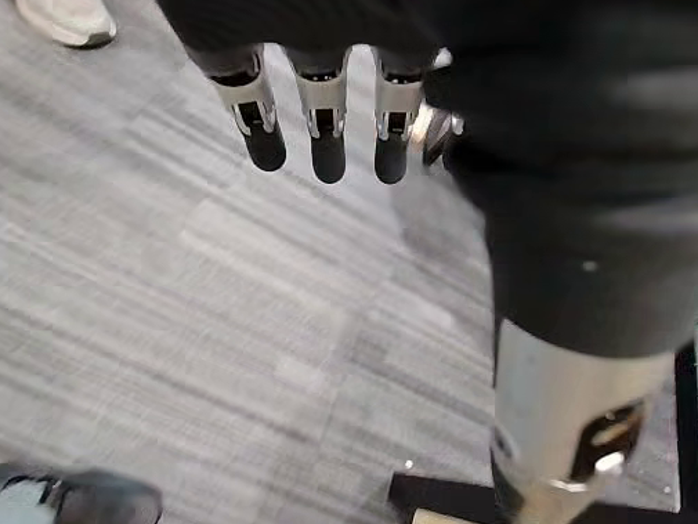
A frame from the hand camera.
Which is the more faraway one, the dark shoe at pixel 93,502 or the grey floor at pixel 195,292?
grey floor

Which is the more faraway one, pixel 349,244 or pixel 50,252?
pixel 349,244

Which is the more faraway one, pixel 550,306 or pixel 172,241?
pixel 172,241

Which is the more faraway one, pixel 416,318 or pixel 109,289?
pixel 416,318

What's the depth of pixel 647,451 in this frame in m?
0.901

